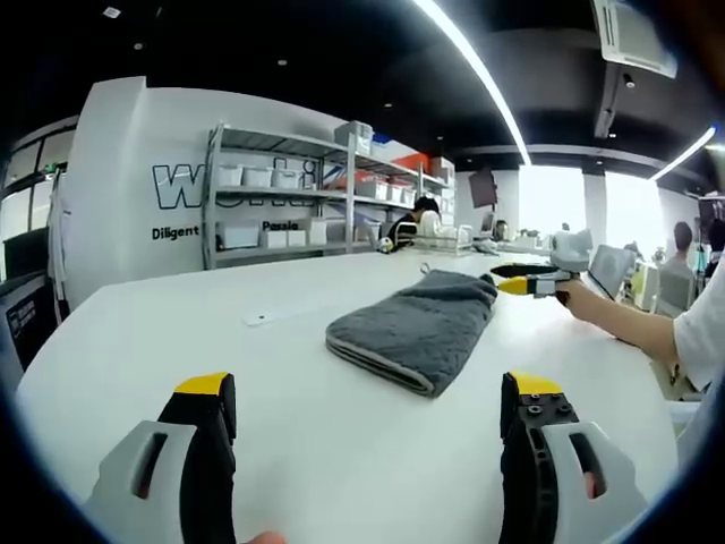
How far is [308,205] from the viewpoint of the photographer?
2.97 m

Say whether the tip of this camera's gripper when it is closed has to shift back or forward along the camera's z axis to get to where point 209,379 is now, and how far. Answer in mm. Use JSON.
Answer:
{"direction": "back", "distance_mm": 35}

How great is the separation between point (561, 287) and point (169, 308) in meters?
0.71

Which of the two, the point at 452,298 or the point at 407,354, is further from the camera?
the point at 452,298

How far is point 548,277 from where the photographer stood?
0.968 feet

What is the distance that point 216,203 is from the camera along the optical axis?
2093mm

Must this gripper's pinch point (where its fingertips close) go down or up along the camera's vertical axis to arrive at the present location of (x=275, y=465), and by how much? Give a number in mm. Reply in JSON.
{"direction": "down", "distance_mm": 76}

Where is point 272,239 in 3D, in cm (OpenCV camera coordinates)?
(-94.2, -32.4, 227.0)

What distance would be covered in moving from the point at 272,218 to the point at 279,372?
2.71 meters

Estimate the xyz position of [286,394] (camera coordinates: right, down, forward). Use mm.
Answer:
(-73, 112, 189)

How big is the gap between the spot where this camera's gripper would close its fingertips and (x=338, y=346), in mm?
148

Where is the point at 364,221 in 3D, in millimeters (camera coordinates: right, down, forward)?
(-32, -780, 3666)

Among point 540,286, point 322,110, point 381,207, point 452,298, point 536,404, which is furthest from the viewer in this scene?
point 381,207

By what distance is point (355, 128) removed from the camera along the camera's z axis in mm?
2591

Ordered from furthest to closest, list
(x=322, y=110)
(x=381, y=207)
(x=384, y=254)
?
(x=381, y=207) > (x=322, y=110) > (x=384, y=254)

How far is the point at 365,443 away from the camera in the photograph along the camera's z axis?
0.455 ft

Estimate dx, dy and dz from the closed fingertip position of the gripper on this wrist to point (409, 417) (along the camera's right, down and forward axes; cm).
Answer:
(3.7, 6.7, 4.2)

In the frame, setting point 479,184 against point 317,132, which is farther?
point 317,132

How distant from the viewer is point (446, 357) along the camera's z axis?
21.6 centimetres

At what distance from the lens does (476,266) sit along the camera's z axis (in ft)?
3.12

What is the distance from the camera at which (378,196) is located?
308.4cm

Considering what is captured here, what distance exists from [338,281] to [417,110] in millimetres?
3591

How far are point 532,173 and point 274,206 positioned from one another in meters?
6.11

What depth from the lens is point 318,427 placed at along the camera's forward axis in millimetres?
153

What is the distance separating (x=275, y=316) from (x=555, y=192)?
6703 mm

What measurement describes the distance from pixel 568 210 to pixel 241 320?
22.011 feet
